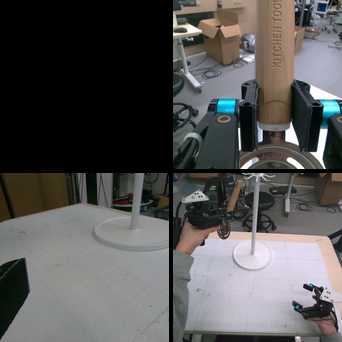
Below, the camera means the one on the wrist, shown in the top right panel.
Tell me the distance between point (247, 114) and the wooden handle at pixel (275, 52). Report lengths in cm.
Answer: Approximately 4.1 centimetres.
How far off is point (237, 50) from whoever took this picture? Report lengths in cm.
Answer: Looks like 235.9 centimetres.
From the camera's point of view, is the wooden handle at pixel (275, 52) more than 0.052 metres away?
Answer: yes
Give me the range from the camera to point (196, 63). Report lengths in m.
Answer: The camera is 2.376 metres from point (196, 63).
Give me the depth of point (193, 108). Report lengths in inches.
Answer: About 56.5 inches.
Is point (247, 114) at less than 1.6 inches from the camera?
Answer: no
